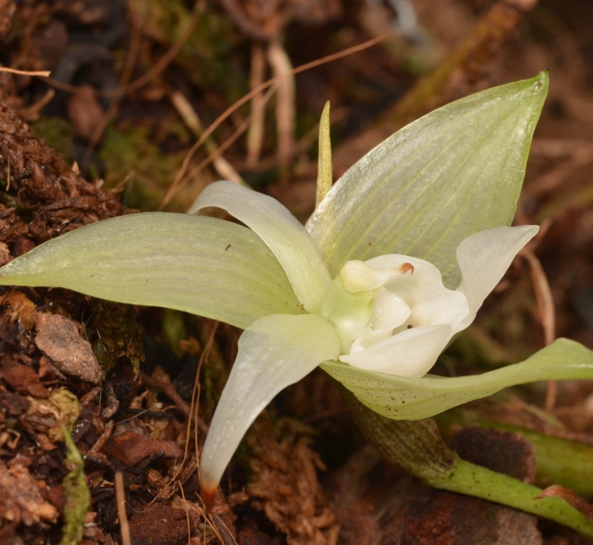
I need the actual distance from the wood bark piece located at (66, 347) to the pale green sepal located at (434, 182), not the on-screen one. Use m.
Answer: 0.027
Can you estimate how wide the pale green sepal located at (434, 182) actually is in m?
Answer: 0.008
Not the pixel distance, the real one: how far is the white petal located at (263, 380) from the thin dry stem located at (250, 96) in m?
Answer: 0.026
